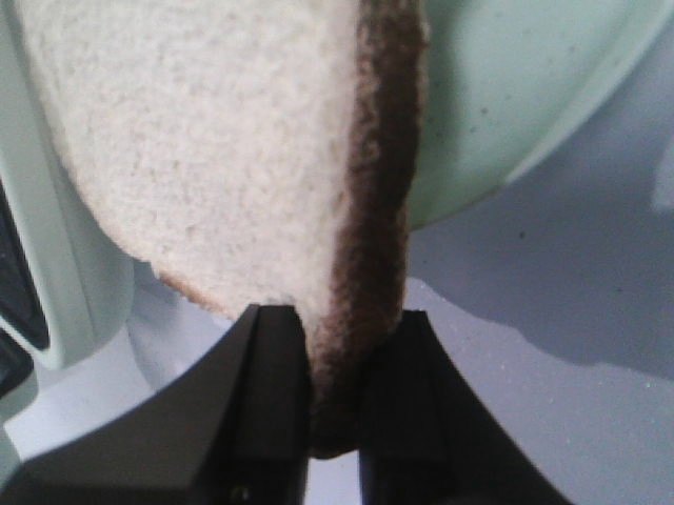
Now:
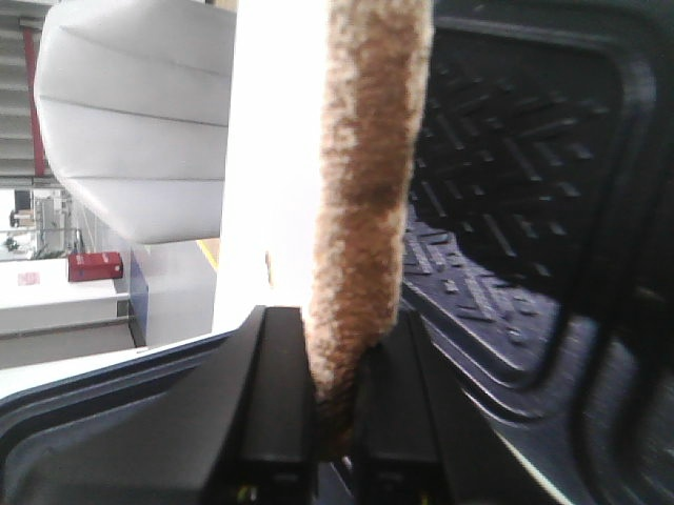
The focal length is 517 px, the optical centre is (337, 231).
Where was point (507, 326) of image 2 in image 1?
out of view
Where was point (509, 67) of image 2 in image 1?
out of view
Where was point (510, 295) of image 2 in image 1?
out of view
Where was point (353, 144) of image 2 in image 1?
moved
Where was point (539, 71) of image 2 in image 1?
out of view
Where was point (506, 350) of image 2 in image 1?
out of view
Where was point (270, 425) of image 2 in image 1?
on the gripper
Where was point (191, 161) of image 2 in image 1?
out of view
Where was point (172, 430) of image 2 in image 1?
on the gripper
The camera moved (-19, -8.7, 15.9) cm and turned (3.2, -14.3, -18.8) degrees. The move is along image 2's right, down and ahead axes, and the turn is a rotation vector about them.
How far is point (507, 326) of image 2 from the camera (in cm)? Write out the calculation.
Same point in image 1: out of view, so can't triangulate
Depth ≈ 17.0 cm
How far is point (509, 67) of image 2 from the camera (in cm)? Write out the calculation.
Same point in image 1: out of view, so can't triangulate
Depth ≈ 16.8 cm
